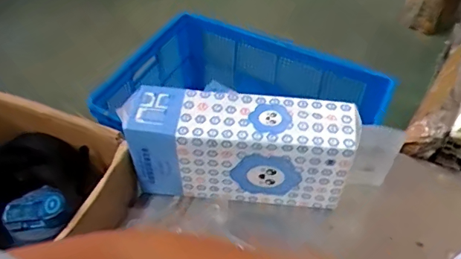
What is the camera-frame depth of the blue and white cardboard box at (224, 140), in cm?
70.7
